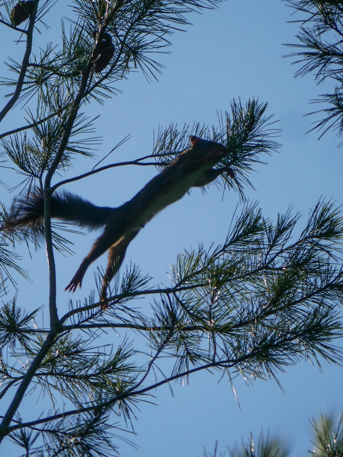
- Which is farther out, the pine cone at <103, 53> or the squirrel at <132, 209>?
- The squirrel
- Which is farther out, the surface at <243, 310> or the surface at <171, 175>?
- The surface at <171, 175>
- What distance separates the squirrel at <132, 209> from the pine cone at <103, 53>? Roughly is fine. Don't use digits.
- Three hundred forty-six millimetres
